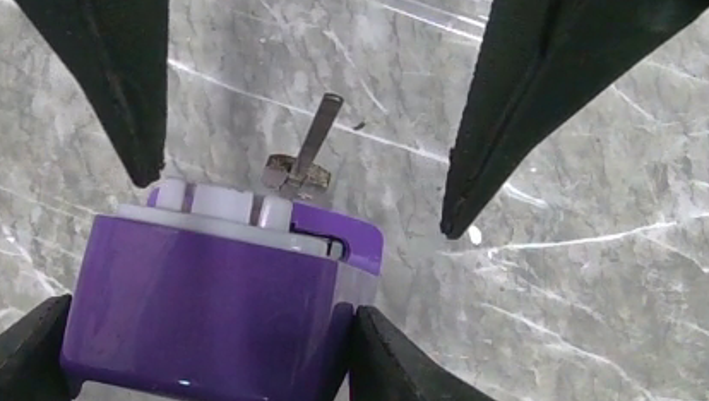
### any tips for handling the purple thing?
hold by its sides, don't squeeze too hard

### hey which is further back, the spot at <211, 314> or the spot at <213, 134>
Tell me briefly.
The spot at <213, 134>, I'd say.

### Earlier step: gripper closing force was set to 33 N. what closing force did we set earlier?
The closing force was set to 33 N.

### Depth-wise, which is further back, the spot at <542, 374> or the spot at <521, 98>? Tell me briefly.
The more distant is the spot at <542, 374>.

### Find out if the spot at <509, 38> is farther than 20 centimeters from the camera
No

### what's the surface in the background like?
It's a grey marble-patterned surface with white veins.

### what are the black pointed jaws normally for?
gripping and picking up objects

